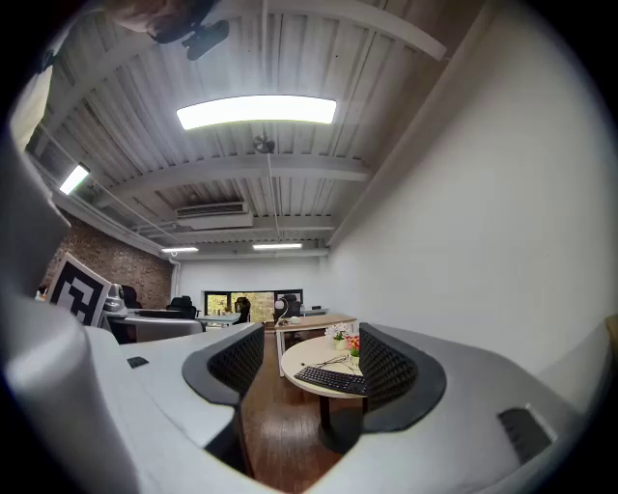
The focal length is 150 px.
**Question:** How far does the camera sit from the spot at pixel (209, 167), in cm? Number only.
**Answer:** 166.7

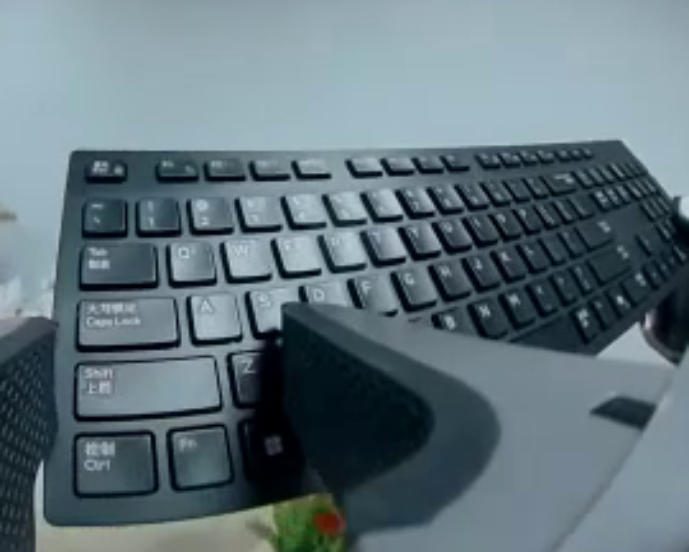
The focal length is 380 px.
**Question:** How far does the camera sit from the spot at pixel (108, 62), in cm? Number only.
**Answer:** 140.8

